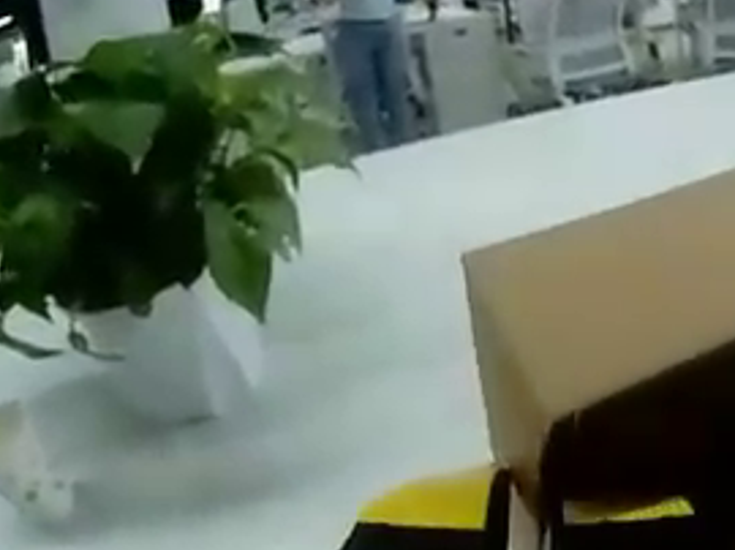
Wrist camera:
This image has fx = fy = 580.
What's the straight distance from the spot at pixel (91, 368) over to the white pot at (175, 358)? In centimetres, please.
22.0 cm
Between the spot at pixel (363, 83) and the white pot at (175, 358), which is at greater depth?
The spot at pixel (363, 83)
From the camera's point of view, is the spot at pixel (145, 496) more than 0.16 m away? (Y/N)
Y
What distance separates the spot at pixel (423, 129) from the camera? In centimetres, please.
316.7 cm
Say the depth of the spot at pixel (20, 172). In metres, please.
0.317 m
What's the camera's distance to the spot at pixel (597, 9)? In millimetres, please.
2597 mm
